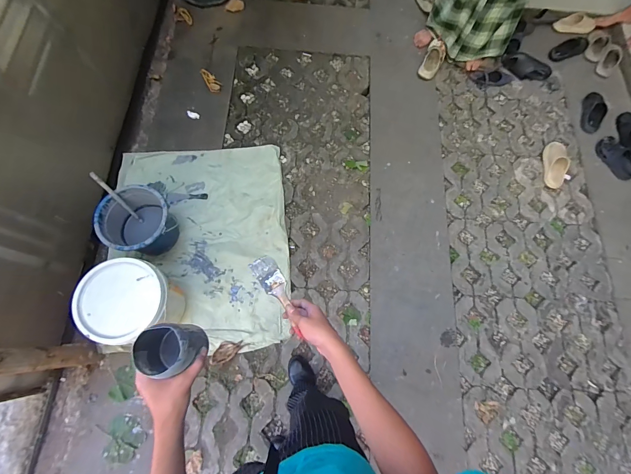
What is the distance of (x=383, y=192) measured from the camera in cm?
165.9

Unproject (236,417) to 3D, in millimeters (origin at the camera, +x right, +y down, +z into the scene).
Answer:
(-353, 808, 1379)

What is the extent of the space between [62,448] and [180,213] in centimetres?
115.5

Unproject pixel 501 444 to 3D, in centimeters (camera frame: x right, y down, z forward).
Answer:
(81.5, 91.0, 135.1)

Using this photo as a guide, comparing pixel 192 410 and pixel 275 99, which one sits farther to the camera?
pixel 275 99

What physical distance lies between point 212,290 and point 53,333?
69.5cm

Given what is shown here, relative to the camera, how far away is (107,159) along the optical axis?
1574 millimetres

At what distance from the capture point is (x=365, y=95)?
74.23 inches

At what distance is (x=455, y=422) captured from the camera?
1.363 meters

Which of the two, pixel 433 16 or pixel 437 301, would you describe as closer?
pixel 437 301

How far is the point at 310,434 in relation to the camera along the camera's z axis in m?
0.644

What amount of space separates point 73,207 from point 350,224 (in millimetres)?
1271

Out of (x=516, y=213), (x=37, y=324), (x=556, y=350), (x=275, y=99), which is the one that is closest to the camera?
(x=37, y=324)

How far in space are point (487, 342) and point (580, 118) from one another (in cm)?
151.0

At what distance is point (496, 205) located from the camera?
1.675 meters

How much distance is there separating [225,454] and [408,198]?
1.476 m

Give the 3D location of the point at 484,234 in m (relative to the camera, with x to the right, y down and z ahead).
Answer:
(0.885, -0.014, 1.615)

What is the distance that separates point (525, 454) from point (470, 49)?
2.101m

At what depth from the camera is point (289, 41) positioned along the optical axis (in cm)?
198.8

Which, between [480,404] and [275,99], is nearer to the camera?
[480,404]

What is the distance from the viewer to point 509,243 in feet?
5.291

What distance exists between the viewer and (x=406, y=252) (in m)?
1.561

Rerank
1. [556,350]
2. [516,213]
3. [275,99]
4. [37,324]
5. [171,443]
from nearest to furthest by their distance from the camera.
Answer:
[171,443] < [37,324] < [556,350] < [516,213] < [275,99]
